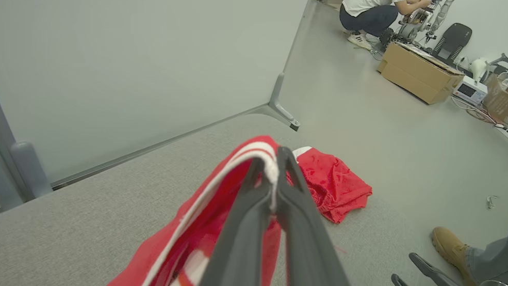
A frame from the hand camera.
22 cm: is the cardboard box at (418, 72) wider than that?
yes
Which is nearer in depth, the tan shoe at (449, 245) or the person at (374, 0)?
tan shoe
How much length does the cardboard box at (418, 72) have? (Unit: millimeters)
693
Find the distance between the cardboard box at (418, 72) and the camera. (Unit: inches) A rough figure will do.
87
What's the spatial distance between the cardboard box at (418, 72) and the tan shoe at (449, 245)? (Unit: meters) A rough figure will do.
1.80
